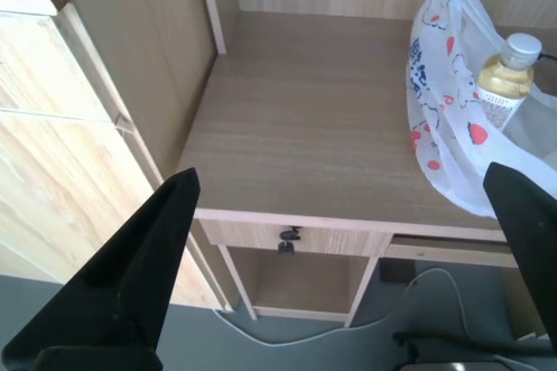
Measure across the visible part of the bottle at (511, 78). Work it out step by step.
True size ≈ 5.9 cm
Opposite edges: (486, 61), (528, 91)
Apparent size = sqrt((528 - 486)^2 + (91 - 61)^2) = 52 px
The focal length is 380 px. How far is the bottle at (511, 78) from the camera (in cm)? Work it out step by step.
Distance = focal length * true size / apparent size = 380 * 5.9 / 52 = 43.1 cm
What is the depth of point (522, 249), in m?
0.106
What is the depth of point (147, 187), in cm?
52.4
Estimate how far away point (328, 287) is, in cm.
102.4
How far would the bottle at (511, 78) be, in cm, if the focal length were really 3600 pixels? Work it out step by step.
Distance = focal length * true size / apparent size = 3600 * 5.9 / 52 = 408.5 cm
